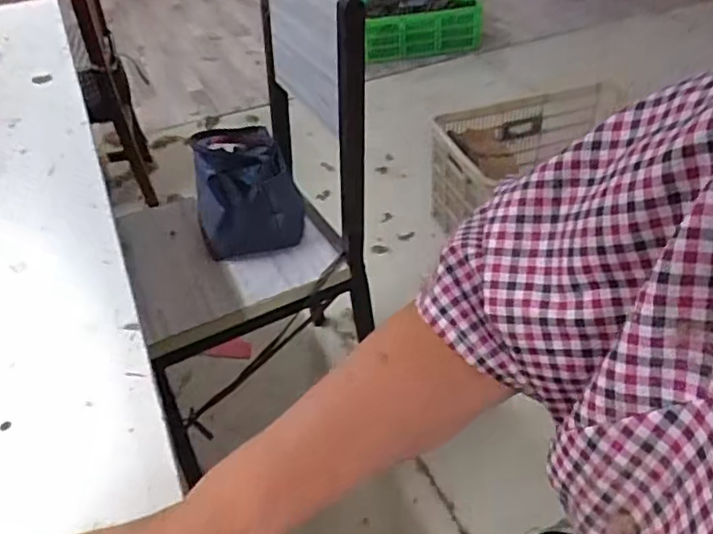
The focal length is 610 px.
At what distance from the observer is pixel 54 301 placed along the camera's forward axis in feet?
1.720

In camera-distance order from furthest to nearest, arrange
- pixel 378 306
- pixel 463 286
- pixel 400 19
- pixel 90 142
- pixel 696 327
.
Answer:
pixel 400 19
pixel 378 306
pixel 90 142
pixel 463 286
pixel 696 327

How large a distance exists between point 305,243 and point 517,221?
0.719 metres

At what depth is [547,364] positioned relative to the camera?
0.325 metres

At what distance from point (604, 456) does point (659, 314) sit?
0.244 ft

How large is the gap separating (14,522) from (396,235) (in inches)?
53.25

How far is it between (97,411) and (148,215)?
30.20 inches

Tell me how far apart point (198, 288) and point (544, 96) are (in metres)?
1.170

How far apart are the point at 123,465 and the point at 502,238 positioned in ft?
0.938

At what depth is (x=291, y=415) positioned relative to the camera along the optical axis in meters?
0.342

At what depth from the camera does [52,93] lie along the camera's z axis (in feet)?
2.875

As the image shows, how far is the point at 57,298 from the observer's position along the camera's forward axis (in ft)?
1.722

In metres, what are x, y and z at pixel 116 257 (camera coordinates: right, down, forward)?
(-0.221, -0.009, 0.567)

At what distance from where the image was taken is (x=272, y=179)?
3.275ft

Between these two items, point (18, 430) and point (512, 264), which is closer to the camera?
point (512, 264)

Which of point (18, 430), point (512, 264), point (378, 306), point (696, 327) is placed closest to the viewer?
point (696, 327)

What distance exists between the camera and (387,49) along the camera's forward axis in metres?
2.458

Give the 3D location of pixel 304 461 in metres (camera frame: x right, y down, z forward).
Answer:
(-0.028, 0.103, 0.323)

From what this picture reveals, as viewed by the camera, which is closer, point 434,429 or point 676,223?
point 676,223

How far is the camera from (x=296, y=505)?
313 mm

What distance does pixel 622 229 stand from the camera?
0.897ft

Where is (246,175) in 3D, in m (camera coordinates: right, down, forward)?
(-0.179, -0.150, 1.000)

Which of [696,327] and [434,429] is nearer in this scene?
[696,327]
